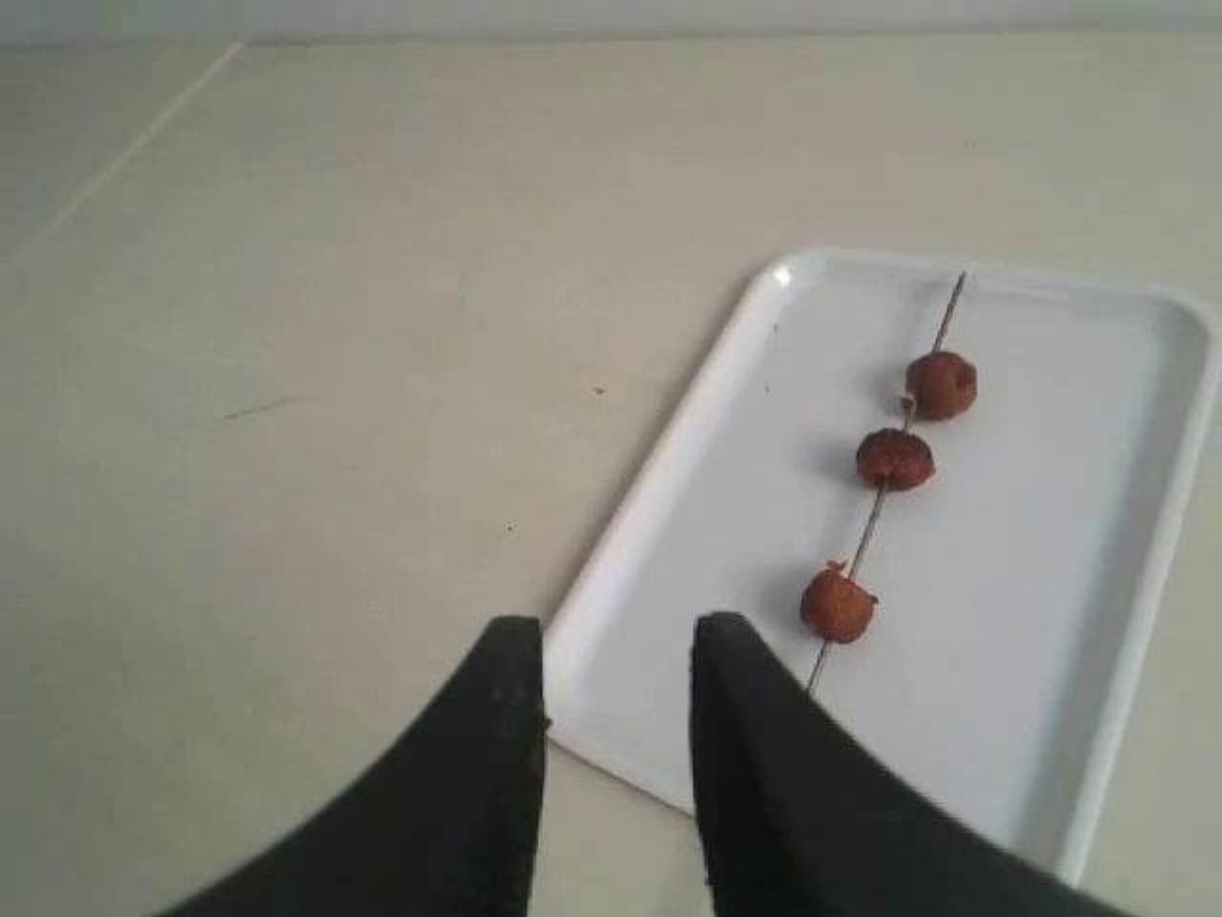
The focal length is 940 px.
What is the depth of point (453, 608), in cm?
41.1
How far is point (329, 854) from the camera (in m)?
0.068
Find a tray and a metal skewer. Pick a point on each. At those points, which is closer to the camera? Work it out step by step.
Tray: at (1016, 572), depth: about 33.4 cm
Metal skewer: at (940, 339), depth: about 40.2 cm
Compare the depths: 33.4 < 40.2
Closer to the camera: tray
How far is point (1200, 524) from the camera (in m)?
0.324
